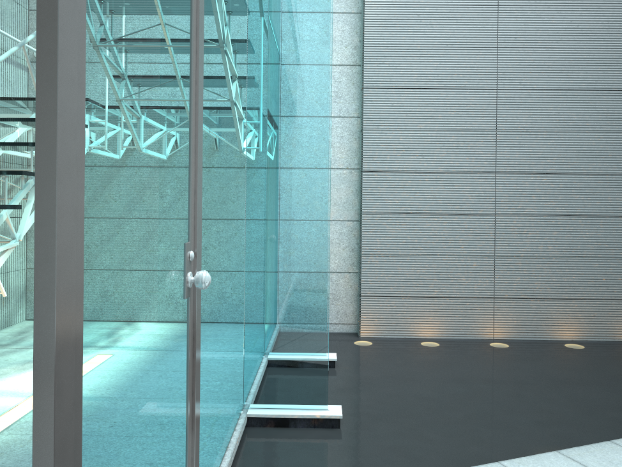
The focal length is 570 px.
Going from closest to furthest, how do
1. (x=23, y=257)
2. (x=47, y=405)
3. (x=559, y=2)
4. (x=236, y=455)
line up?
(x=47, y=405) < (x=236, y=455) < (x=559, y=2) < (x=23, y=257)

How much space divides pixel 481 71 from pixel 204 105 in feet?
10.2

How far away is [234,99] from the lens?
2166 mm

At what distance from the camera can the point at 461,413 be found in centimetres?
269

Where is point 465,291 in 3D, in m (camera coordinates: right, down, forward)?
(1.15, 0.43, 4.22)

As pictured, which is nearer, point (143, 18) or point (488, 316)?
point (143, 18)

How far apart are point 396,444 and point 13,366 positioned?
86.1 inches

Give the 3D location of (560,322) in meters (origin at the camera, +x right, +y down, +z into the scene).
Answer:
(1.85, 0.66, 4.22)

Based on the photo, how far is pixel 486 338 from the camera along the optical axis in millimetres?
4234

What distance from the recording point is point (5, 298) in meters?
4.18

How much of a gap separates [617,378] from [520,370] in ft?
1.73

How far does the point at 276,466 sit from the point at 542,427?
122cm

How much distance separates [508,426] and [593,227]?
2246 millimetres

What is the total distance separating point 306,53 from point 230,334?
4.12ft

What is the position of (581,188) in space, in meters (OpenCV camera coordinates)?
(2.01, -0.34, 4.18)

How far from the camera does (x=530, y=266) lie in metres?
4.22

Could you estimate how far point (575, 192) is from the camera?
13.7 ft

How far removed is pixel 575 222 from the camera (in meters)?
4.19

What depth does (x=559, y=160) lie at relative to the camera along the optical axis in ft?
13.7

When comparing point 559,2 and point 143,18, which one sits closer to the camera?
point 143,18

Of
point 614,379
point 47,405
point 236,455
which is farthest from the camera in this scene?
point 614,379

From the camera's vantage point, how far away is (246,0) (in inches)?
95.9
